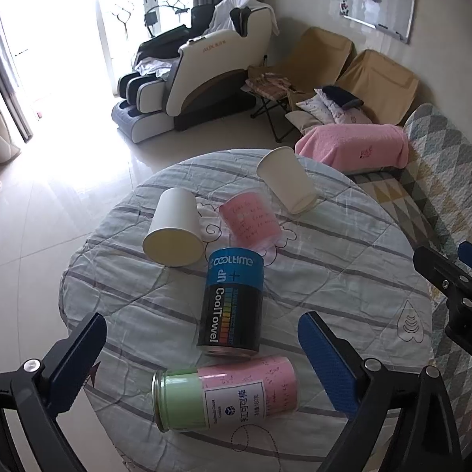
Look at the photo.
Q: the striped cloth located at x=340, y=260 or the black-and-blue CoolTowel canister located at x=233, y=294 nearer to camera
A: the striped cloth B: the black-and-blue CoolTowel canister
A: B
Q: will need to grip the black-and-blue CoolTowel canister located at x=233, y=294, how wide is it
A: 1.7 cm B: 6.0 cm C: 3.2 cm D: 0.9 cm
A: B
Q: What's the as-the-crow-flies distance from the pink translucent cup located at x=248, y=216 to the striped cloth located at x=340, y=260?
A: 15.8 cm B: 11.2 cm
A: A
